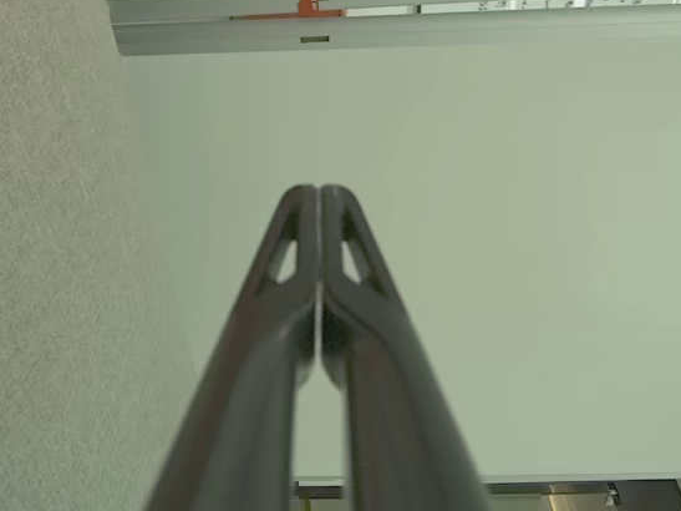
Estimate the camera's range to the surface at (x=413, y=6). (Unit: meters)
0.692 m
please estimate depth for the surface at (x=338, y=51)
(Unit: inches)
28.5 in
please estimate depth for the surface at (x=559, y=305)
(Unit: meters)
1.023 m
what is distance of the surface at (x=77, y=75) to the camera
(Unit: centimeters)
31.1 cm
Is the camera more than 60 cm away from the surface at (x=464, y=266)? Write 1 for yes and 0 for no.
1
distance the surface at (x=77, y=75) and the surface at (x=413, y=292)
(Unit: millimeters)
743 mm
